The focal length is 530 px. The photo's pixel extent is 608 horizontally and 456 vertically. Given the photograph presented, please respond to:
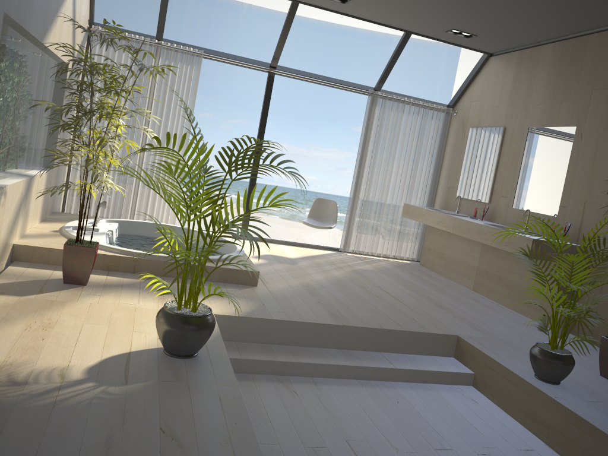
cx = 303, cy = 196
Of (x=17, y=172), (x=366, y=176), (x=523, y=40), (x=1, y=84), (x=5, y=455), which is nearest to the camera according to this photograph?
(x=5, y=455)

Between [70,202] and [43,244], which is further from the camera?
[70,202]

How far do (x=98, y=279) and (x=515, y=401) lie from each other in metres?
2.88

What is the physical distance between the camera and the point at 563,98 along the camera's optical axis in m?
5.13

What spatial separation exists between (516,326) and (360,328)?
1681mm

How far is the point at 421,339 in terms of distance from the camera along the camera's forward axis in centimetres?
384

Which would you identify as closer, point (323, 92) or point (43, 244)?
point (43, 244)

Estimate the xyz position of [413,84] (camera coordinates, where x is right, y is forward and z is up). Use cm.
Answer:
(349, 1677, 359)

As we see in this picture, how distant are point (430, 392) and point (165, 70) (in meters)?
4.36

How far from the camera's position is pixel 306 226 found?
17.1 metres

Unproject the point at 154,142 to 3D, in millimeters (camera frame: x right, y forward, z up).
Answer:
(-1699, 5955, 615)

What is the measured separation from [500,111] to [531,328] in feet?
8.50

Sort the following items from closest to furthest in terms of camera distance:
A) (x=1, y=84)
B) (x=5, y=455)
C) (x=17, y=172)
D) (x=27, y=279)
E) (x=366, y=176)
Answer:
(x=5, y=455)
(x=1, y=84)
(x=27, y=279)
(x=17, y=172)
(x=366, y=176)

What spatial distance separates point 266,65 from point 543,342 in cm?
433

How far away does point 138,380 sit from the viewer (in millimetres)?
2302

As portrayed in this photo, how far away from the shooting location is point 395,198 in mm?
6836

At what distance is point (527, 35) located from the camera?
541cm

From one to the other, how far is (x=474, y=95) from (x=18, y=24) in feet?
17.1

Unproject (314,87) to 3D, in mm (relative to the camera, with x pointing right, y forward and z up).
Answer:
(349, 16719, 3464)

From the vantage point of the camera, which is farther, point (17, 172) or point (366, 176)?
point (366, 176)

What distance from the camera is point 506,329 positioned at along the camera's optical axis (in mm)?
4353

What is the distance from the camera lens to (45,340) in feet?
8.34

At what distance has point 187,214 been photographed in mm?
2517
